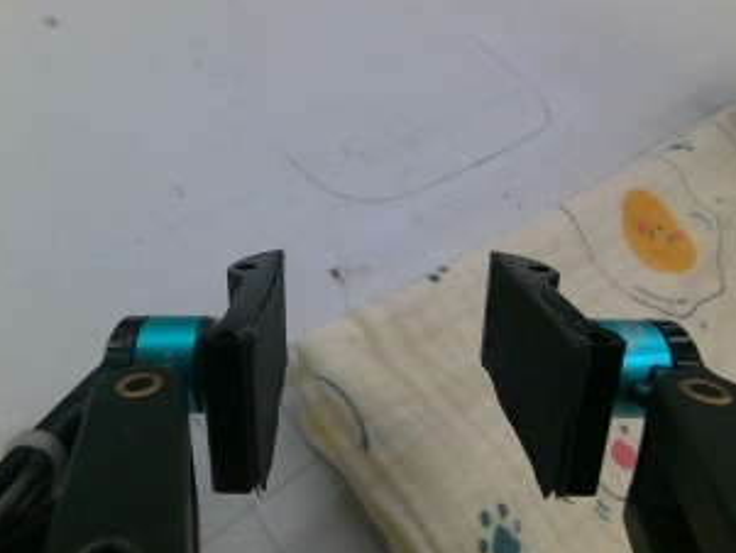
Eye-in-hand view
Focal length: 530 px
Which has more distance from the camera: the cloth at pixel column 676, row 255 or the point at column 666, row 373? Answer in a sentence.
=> Comparing how far the point at column 666, row 373 and the cloth at pixel column 676, row 255 are from the camera, the farther is the cloth at pixel column 676, row 255.
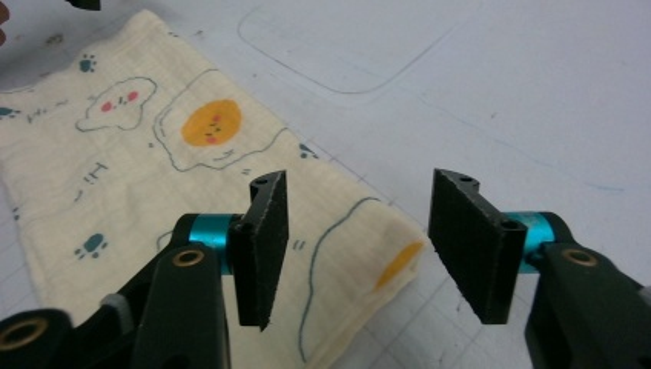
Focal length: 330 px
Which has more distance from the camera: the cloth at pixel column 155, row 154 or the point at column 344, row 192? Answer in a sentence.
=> Comparing how far the point at column 344, row 192 and the cloth at pixel column 155, row 154 are from the camera, the farther is the cloth at pixel column 155, row 154.
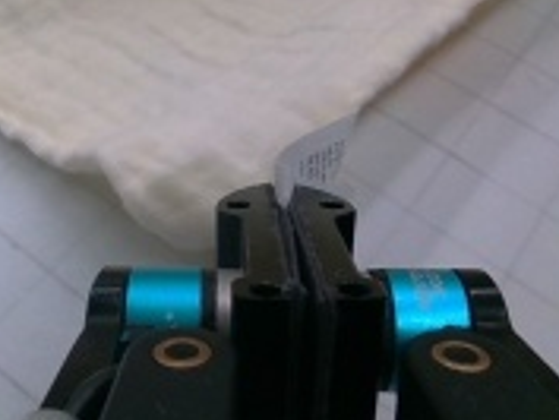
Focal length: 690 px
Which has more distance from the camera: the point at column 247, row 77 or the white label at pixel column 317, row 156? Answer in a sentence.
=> Comparing how far the white label at pixel column 317, row 156 and the point at column 247, row 77 are from the camera, the farther is the point at column 247, row 77.
